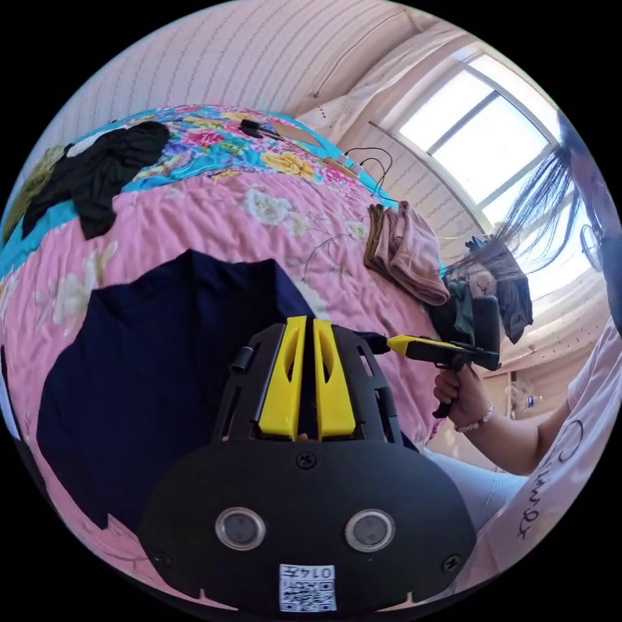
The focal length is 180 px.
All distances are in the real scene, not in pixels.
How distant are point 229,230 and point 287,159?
0.516 metres

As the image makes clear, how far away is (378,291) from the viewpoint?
43.2 cm

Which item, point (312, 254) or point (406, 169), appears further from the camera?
point (406, 169)

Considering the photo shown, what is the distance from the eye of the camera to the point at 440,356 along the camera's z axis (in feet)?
0.677

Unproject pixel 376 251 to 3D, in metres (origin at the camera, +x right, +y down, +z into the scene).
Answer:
(0.174, -0.181, 0.462)

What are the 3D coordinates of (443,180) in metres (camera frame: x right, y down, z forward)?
(1.013, -1.063, 0.950)

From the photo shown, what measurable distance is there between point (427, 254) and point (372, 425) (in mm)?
601

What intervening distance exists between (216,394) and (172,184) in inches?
18.00

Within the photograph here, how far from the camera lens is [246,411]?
64mm

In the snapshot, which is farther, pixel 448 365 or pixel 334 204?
pixel 334 204

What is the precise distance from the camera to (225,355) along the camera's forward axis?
0.217 m

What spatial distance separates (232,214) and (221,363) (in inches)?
10.82

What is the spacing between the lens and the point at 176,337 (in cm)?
19.4

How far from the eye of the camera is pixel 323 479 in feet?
0.132

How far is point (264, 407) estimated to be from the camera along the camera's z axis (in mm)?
67

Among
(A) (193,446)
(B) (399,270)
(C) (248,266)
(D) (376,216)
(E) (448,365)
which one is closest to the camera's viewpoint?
(A) (193,446)

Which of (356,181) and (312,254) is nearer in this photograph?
(312,254)

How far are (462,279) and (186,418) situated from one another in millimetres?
744

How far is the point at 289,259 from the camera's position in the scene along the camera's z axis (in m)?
0.335

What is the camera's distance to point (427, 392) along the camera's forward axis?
14.93 inches

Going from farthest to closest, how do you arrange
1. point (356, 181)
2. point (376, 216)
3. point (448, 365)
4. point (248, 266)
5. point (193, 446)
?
point (356, 181) → point (376, 216) → point (248, 266) → point (448, 365) → point (193, 446)

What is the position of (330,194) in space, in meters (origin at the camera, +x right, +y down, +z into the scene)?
(0.058, -0.421, 0.539)

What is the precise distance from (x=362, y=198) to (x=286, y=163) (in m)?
0.334
